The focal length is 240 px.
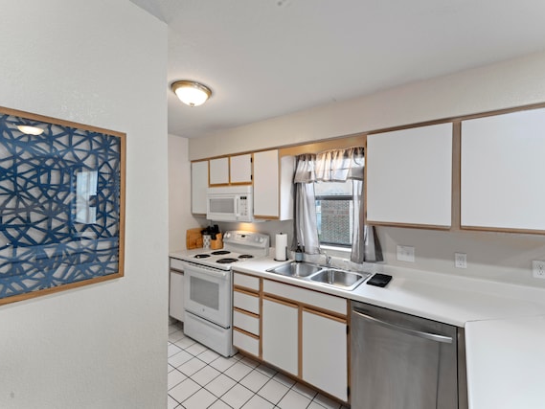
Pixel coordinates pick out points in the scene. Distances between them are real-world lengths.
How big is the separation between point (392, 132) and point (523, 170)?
790 mm

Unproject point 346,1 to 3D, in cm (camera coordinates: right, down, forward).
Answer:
(32, -88, 104)

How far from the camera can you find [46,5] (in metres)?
0.87

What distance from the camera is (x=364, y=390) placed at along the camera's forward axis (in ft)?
5.44

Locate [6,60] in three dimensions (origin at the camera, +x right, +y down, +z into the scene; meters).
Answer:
(-0.82, -0.45, 0.80)

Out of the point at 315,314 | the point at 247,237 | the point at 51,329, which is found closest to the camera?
the point at 51,329

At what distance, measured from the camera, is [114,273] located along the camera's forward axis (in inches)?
39.9

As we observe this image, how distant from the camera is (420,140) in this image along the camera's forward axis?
1.68m

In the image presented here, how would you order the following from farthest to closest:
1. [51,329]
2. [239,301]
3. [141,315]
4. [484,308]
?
[239,301] → [484,308] → [141,315] → [51,329]

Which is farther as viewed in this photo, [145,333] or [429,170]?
[429,170]

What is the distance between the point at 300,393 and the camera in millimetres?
1985

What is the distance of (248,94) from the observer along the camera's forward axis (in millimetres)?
1977

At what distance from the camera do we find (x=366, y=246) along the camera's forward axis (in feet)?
7.10

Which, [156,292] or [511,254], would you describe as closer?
[156,292]

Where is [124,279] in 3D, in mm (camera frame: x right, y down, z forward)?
(-614, 313, 1051)

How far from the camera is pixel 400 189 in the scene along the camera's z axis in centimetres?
177

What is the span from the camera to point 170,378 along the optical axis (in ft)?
7.18

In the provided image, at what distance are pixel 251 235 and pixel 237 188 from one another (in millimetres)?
633

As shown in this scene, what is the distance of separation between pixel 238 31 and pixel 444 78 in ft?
4.57

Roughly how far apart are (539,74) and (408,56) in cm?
75

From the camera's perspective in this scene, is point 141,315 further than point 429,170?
No

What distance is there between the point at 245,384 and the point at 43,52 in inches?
96.6

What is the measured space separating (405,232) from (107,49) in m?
2.24
